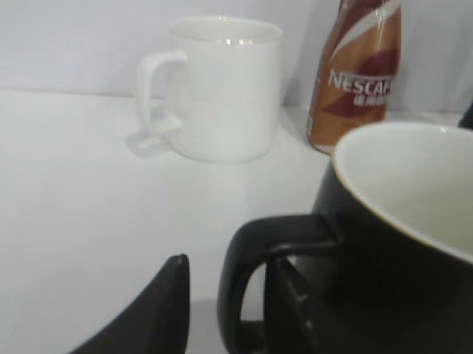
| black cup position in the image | (x=393, y=240) |
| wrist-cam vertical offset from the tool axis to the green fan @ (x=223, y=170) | Green fan not found |
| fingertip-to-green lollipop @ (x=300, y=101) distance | No green lollipop visible |
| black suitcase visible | False |
